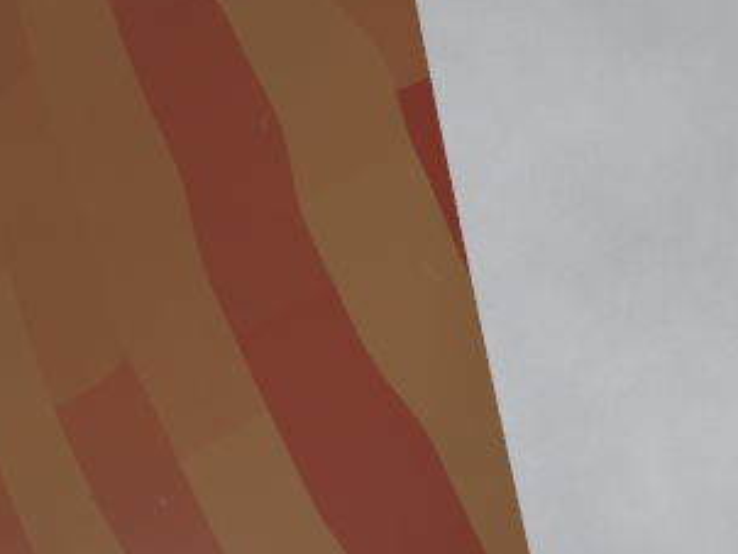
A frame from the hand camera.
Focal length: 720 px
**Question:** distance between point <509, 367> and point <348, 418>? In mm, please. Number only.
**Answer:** 32

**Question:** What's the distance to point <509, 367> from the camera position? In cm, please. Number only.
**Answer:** 12.9

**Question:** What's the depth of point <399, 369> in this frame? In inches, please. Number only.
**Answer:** 5.3

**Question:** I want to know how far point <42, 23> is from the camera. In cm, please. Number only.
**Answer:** 16.9

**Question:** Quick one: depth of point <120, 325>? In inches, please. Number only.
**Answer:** 5.9

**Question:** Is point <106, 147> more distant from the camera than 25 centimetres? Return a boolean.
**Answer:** False

